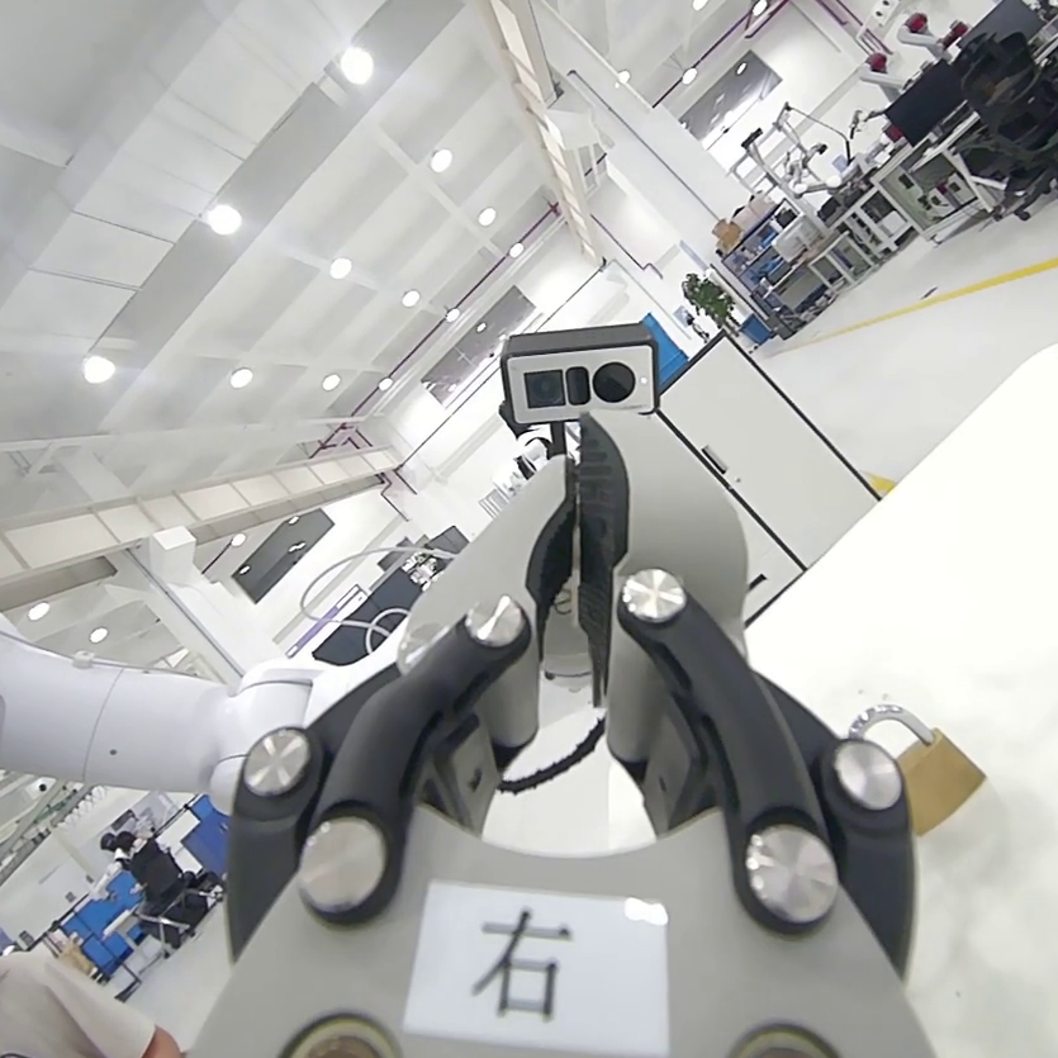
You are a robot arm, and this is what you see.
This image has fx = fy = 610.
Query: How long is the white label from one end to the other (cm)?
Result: approximately 2.4 cm
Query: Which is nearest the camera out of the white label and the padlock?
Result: the white label
